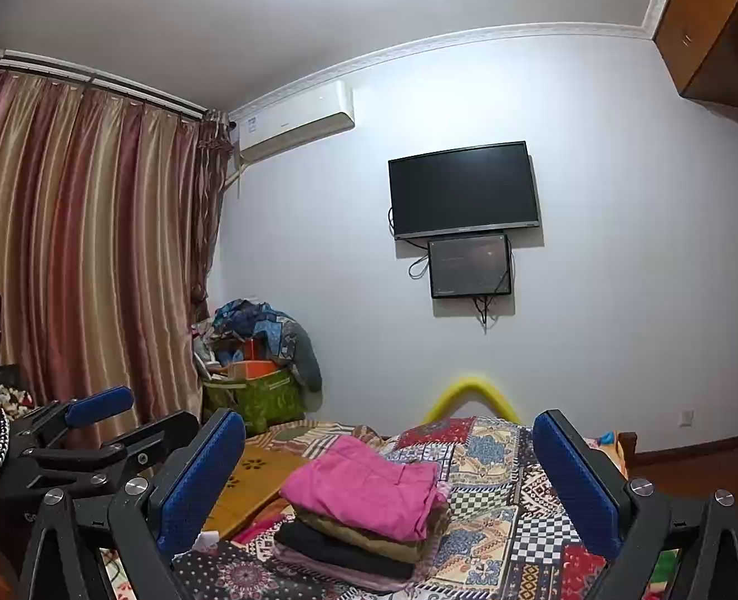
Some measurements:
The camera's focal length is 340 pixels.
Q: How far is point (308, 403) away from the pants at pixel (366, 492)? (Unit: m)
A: 1.6 meters.
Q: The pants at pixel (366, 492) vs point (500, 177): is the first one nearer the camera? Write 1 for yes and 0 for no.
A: 1
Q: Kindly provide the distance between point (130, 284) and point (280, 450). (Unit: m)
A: 1.2 meters.
